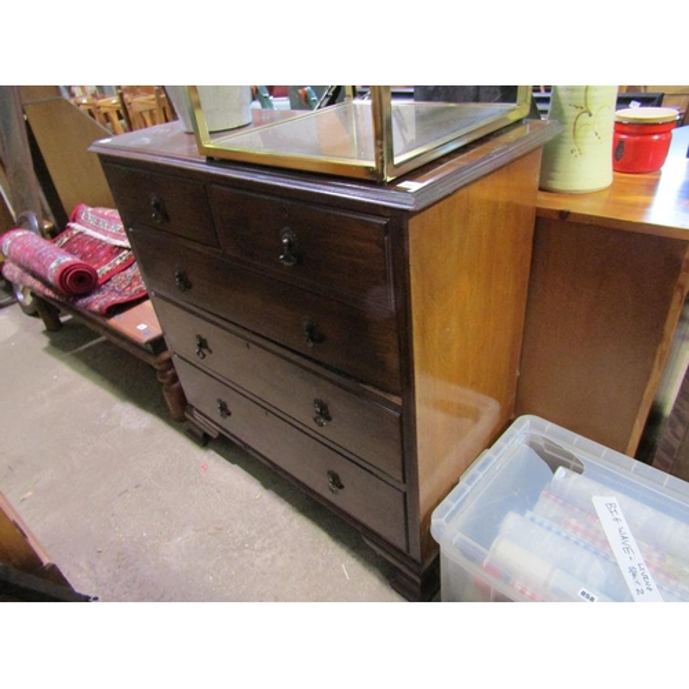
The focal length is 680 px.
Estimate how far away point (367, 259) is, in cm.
125.9
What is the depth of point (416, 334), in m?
1.303
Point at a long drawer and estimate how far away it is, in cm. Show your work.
Location: (273, 309)
Opposite edges: (132, 245), (397, 361)
Apparent size = √((397 − 132)² + (361 − 245)²) = 289 px
Real size ≈ 65.2 cm
Distance = focal length × real size / apparent size = 680 × 65.2 / 289 = 153.4 cm
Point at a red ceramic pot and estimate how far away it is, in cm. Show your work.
Location: (642, 138)
Opposite edges: (619, 171), (664, 108)
Apparent size = √((664 − 619)² + (171 − 108)²) = 77 px
Real size ≈ 17.9 cm
Distance = focal length × real size / apparent size = 680 × 17.9 / 77 = 158.1 cm
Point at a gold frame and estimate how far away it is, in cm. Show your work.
Location: (347, 166)
Opposite edges: (199, 146), (527, 113)
Apparent size = √((527 − 199)² + (146 − 113)²) = 330 px
Real size ≈ 60.5 cm
Distance = focal length × real size / apparent size = 680 × 60.5 / 330 = 124.7 cm
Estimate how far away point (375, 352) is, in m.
1.376
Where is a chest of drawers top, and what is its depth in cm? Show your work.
Location: (325, 186)
Opposite edges: (90, 149), (540, 145)
Apparent size = √((540 − 90)² + (149 − 145)²) = 450 px
Real size ≈ 86.0 cm
Distance = focal length × real size / apparent size = 680 × 86.0 / 450 = 130.0 cm
